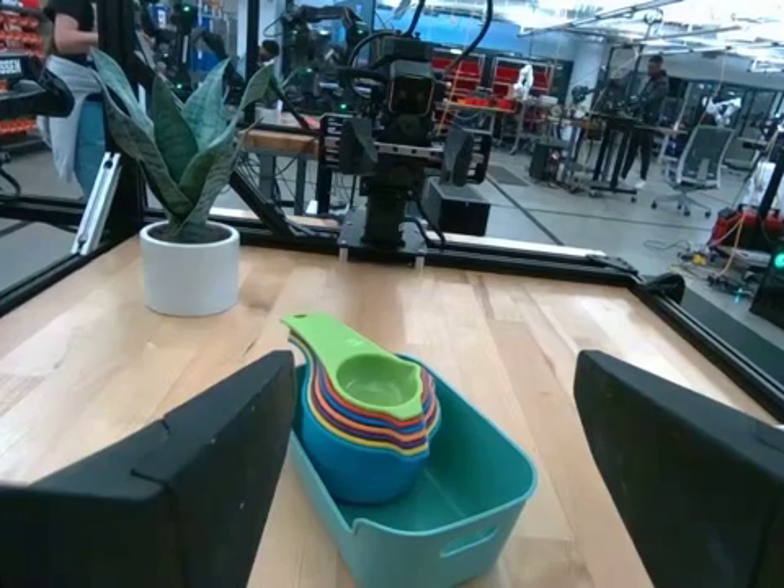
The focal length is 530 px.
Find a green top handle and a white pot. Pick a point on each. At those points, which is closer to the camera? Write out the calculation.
Green top handle: at (376, 378), depth ≈ 32.6 cm
White pot: at (190, 270), depth ≈ 50.2 cm
Depths: 32.6 < 50.2
Closer: green top handle
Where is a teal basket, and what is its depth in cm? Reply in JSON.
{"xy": [418, 541], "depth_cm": 22.7}
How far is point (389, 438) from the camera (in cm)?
28.6
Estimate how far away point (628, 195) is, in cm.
530.5
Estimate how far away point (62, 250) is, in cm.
64.1
